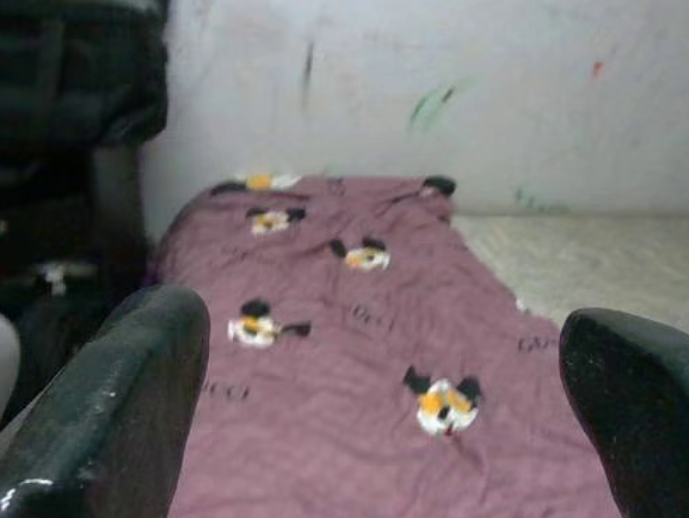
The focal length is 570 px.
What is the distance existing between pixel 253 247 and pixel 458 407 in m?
0.543

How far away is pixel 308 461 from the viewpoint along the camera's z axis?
2.068 feet

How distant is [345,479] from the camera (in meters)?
0.608

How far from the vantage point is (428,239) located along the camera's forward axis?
123.2 cm

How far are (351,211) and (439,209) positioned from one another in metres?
0.224

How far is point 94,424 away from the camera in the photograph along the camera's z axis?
0.198 ft

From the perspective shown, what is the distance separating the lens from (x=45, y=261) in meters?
1.018

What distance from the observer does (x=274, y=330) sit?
872mm

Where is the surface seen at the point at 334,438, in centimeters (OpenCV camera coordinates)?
(-1.2, 21.2, 66.6)

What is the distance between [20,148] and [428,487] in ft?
2.625

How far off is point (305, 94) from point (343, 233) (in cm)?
36.2

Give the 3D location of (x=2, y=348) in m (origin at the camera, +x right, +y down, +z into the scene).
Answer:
(-0.451, 0.119, 0.750)

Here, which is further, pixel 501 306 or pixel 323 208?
pixel 323 208

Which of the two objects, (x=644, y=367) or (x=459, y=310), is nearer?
(x=644, y=367)

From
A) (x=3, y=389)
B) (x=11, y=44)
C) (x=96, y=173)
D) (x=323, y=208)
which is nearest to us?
(x=3, y=389)

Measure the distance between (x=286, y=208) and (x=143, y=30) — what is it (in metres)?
0.457

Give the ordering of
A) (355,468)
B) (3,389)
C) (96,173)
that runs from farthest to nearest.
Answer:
(96,173) → (3,389) → (355,468)

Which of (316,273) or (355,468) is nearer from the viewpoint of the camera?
(355,468)

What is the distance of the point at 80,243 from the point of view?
40.12 inches

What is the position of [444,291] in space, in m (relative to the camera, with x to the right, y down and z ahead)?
(0.176, 0.058, 1.011)

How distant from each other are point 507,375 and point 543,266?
48.5 centimetres

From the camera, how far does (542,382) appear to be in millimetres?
778

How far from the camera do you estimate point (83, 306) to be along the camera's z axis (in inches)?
40.44
